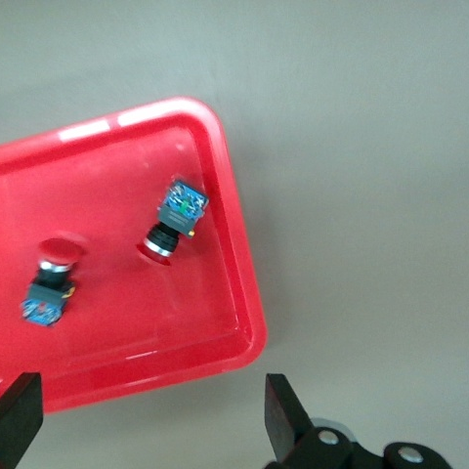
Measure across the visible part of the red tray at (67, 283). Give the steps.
Real span ≈ 26.5 cm
Endpoints: (30, 137), (97, 401)
Span in the image = √((97 - 30)² + (401 - 137)²) = 272 px
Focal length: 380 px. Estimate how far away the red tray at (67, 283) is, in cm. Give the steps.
Distance = focal length · real span / span in the image = 380 · 26.5 / 272 = 37.0 cm
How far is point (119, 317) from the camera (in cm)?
39.2
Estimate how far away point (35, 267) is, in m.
0.375
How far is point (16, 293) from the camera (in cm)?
38.2
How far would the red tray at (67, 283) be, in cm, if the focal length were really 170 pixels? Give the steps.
Distance = focal length · real span / span in the image = 170 · 26.5 / 272 = 16.6 cm
